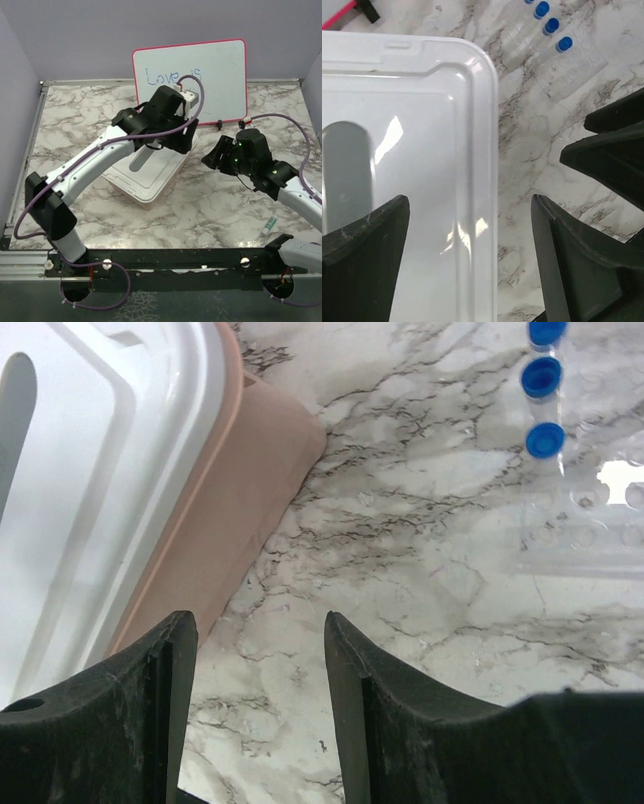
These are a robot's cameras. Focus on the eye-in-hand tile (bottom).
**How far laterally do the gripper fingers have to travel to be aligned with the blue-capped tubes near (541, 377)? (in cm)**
right by 10.4

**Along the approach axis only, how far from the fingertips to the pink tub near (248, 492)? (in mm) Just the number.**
108

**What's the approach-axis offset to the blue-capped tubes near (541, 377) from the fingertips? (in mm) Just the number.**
74

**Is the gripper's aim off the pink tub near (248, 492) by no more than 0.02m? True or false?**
false

